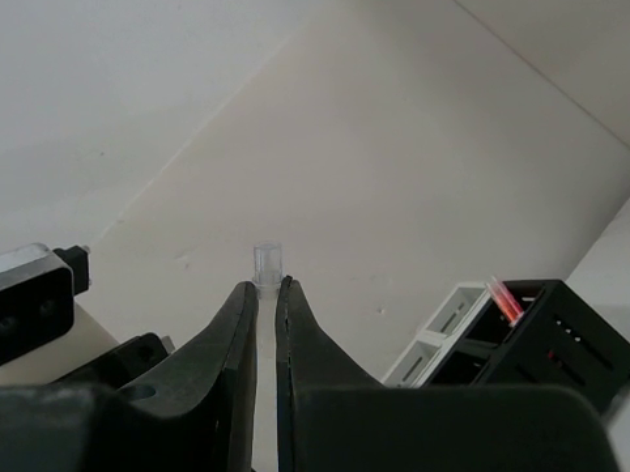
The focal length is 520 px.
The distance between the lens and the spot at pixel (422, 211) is 79 centimetres.
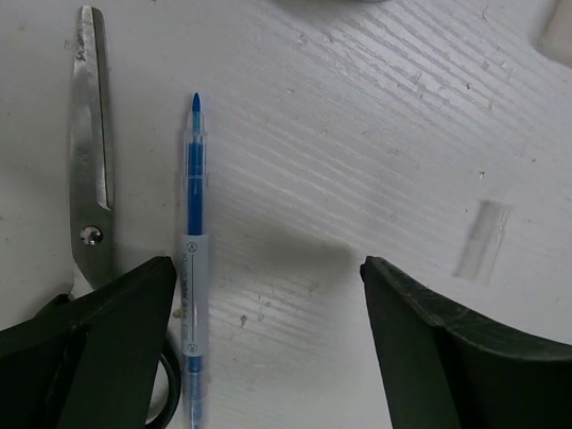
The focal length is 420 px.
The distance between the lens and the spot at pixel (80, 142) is 13 centimetres.
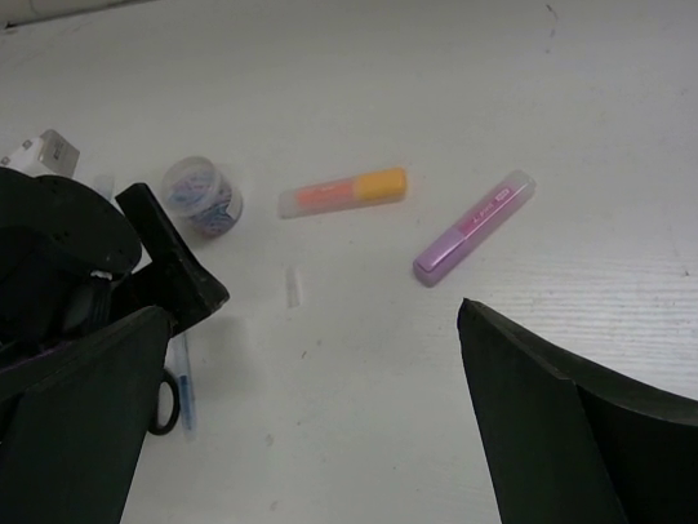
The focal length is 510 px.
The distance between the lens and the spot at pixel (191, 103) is 57 centimetres.
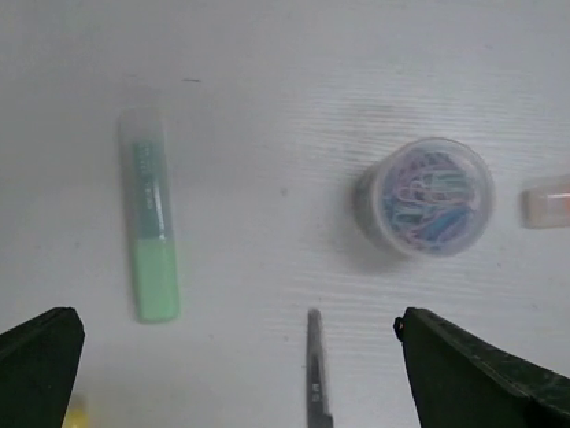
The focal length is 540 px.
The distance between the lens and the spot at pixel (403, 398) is 31 centimetres.
